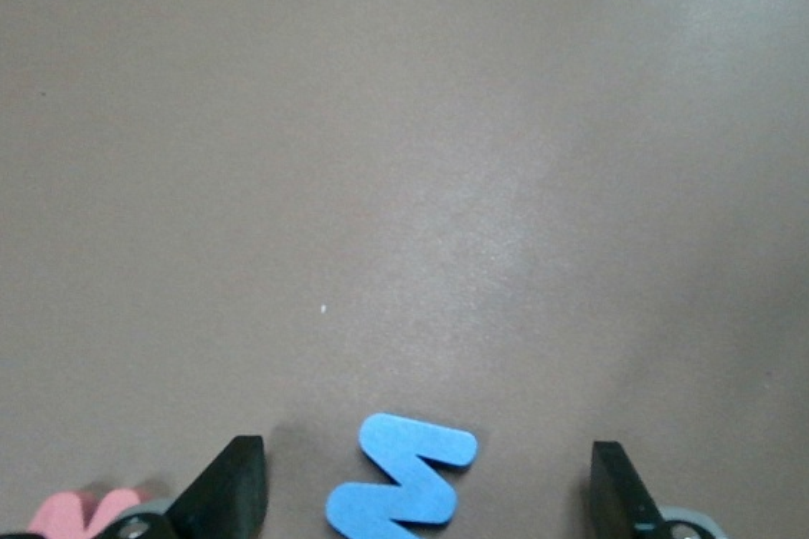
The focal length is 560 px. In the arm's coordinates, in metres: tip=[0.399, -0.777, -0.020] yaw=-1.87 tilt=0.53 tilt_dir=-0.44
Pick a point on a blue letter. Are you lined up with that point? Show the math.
Blue letter: pixel (365, 511)
Where the gripper would land: (428, 468)
Offset right in the picture ≈ -0.016 m
Offset up in the picture ≈ -0.011 m
Picture right, in the arm's axes = (cos(yaw), sin(yaw)) = (cos(-1.87), sin(-1.87)) = (-0.295, -0.956)
Picture up, in the arm's axes = (-sin(yaw), cos(yaw)) = (0.956, -0.295)
Move = offset right × picture right + offset up × picture up = -0.016 × (-0.295, -0.956) + (-0.011) × (0.956, -0.295) = (-0.006, 0.019) m
Target = tip + move = (0.399, -0.777) + (-0.006, 0.019) = (0.393, -0.758) m
Length of the move = √((-0.006)² + 0.019²) = 0.01992 m
Lined up (within 0.02 m)? 0.01992 < 0.02, so yes
